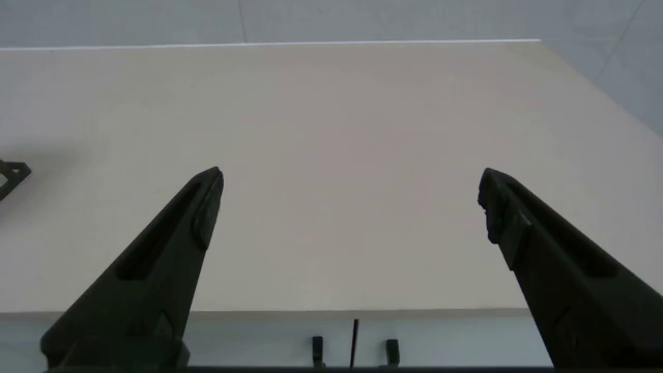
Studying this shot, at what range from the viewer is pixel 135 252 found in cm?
7.9

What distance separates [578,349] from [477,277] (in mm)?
274

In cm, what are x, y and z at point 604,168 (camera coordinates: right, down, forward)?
(35.2, -2.3, 42.5)

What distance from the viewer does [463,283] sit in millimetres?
321

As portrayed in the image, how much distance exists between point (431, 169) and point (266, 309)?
256 millimetres

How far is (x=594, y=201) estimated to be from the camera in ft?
1.274

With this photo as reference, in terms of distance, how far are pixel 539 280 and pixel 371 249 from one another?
0.865ft

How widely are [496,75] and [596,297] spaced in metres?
0.604

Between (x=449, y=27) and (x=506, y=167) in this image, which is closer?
(x=506, y=167)

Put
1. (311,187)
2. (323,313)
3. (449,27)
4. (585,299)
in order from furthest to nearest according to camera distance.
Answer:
(449,27)
(311,187)
(323,313)
(585,299)

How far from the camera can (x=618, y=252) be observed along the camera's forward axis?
34.3 centimetres

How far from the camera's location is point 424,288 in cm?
31.9

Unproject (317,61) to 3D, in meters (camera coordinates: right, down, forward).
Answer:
(-0.019, -0.222, 0.601)

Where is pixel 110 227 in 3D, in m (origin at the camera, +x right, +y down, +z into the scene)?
(-0.235, 0.044, 0.365)

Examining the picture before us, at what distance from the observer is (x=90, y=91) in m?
0.541

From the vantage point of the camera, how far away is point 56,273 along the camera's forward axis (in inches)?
13.01

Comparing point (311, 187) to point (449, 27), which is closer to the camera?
point (311, 187)

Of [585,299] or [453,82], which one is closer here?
[585,299]

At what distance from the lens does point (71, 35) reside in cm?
71.3

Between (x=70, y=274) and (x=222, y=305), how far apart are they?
15.7 centimetres

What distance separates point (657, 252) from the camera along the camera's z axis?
13.51 inches

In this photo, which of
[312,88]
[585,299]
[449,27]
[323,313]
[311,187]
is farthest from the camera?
[449,27]

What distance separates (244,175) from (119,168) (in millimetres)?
160
